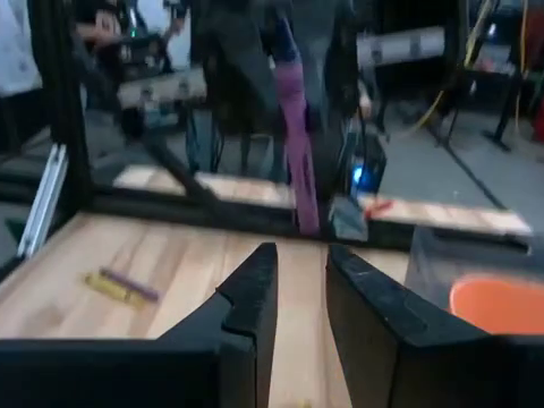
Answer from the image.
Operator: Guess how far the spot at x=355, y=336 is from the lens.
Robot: 81 millimeters.
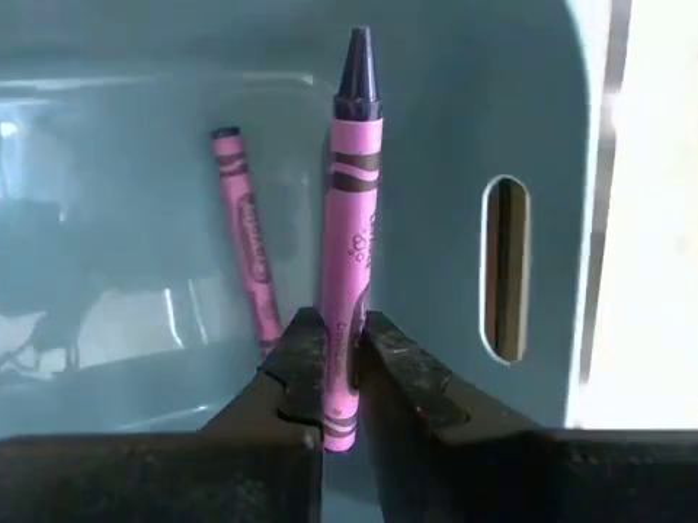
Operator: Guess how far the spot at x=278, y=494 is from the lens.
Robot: 35 millimeters.
